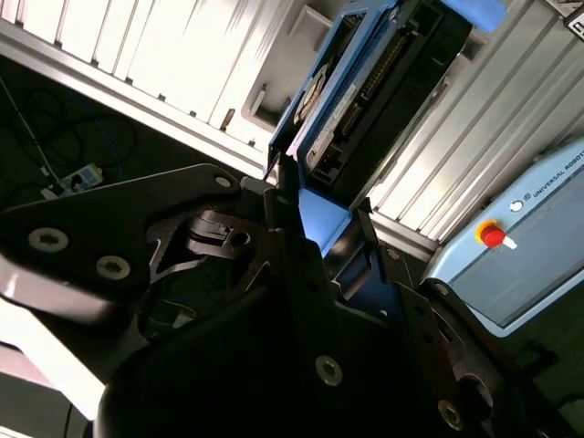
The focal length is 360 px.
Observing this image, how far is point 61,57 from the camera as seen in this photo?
400 mm

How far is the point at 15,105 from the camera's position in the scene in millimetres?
1189

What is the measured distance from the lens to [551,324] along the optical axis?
1848mm

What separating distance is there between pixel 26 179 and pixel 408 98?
1.55 m

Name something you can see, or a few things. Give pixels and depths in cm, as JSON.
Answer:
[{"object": "disk", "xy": [366, 87], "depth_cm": 12.3}]

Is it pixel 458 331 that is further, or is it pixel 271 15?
pixel 271 15

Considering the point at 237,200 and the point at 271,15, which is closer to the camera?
the point at 237,200

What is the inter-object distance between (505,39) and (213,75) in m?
0.35

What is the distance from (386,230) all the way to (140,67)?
0.39m

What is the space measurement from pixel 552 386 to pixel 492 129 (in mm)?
2344

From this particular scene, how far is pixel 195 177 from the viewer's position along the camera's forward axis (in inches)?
4.10

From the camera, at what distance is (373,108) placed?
0.12 m

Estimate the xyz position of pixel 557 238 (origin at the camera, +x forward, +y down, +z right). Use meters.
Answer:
(0.521, 0.031, 0.390)

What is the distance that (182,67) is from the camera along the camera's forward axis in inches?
16.32

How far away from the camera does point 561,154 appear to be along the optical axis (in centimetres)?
45.6

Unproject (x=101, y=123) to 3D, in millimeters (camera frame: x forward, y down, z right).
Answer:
(1234, -322, -651)

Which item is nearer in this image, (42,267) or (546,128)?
(42,267)

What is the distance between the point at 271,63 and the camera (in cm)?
41.2
